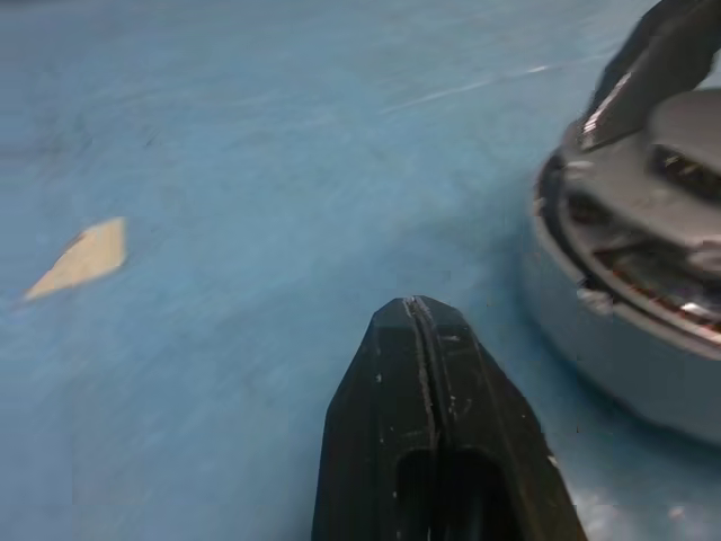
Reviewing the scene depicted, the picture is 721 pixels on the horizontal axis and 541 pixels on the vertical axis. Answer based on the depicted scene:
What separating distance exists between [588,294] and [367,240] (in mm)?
71

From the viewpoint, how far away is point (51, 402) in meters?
0.112

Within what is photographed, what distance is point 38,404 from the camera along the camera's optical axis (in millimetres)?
112

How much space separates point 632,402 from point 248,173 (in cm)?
14.4

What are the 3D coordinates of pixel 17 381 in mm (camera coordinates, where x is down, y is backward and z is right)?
(28, -117, -90)

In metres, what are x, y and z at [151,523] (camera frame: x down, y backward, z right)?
(0.052, -0.092, -0.043)

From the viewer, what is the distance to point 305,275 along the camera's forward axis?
0.441 ft

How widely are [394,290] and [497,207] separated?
0.164 feet

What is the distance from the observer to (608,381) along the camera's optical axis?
96mm

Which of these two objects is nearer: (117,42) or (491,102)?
(491,102)

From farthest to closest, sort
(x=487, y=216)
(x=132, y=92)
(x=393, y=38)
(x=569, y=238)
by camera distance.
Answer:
(x=393, y=38), (x=132, y=92), (x=487, y=216), (x=569, y=238)

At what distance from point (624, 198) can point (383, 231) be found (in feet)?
0.238

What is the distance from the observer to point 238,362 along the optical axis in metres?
0.116

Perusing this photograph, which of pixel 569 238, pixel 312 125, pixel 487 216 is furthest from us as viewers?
pixel 312 125

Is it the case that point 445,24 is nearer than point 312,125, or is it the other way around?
point 312,125

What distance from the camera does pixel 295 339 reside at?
0.392ft

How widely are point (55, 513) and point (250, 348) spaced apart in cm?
5.3

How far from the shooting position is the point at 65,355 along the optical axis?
12.1cm

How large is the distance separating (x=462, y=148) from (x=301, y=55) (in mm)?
120

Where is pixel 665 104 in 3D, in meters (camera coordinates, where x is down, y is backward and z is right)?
(-0.040, -0.102, 0.071)

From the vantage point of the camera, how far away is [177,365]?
4.59 inches

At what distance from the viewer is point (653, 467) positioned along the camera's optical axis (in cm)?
9.3

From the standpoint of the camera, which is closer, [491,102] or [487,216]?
[487,216]
